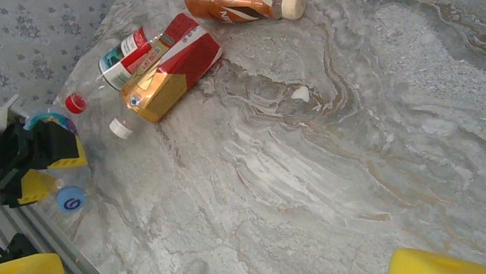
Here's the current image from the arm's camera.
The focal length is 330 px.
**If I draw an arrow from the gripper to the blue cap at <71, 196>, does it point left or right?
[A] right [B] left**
B

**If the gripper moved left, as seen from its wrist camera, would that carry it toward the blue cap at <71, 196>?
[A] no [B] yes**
B

